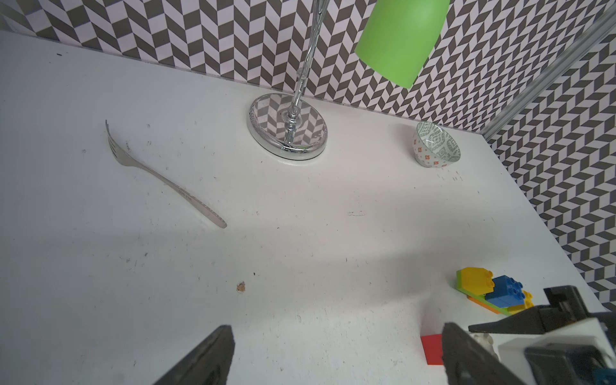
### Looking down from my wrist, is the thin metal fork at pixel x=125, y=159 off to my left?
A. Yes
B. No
A.

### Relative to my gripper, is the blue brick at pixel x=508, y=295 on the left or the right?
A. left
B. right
B.

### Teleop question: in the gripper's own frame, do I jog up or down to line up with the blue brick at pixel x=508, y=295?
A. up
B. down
B.

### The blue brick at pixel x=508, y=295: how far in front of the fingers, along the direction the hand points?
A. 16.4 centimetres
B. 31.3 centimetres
A.

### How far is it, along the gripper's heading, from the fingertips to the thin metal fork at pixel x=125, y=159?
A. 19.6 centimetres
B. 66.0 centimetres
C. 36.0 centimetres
A.

